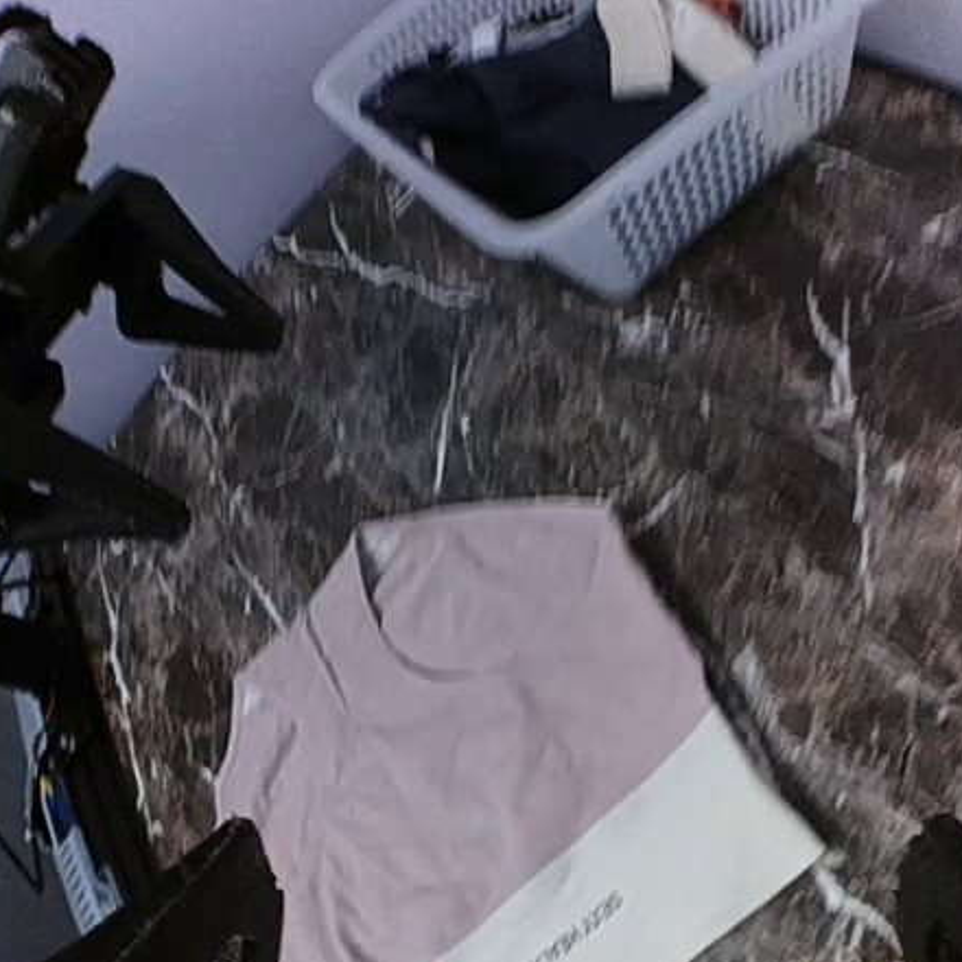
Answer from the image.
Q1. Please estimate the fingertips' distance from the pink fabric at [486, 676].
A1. 10.8 in

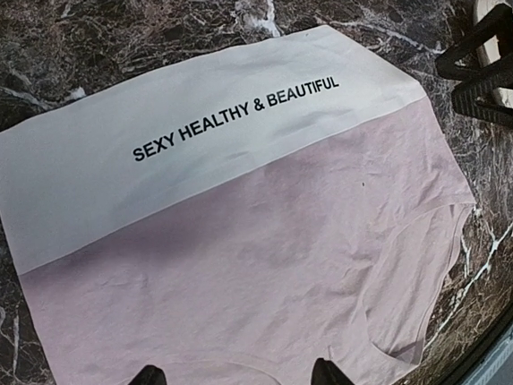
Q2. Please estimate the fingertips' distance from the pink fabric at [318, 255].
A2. 4.5 in

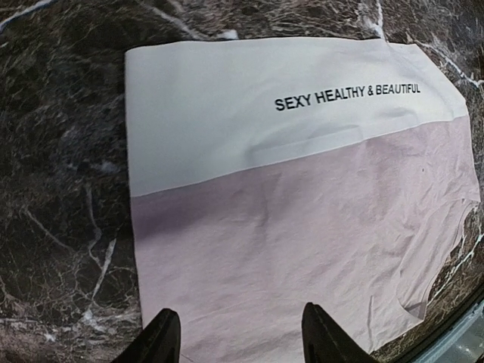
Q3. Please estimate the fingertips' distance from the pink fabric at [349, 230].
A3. 4.5 in

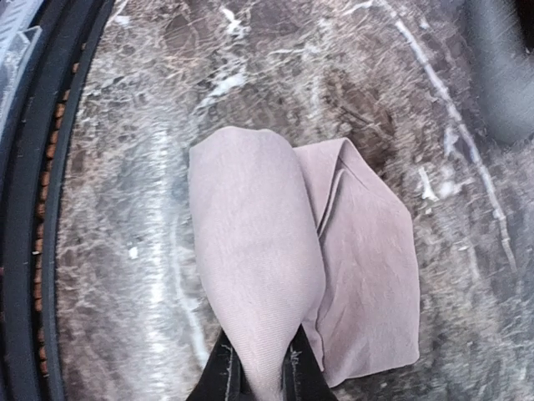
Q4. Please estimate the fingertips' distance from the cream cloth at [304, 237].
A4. 1.8 in

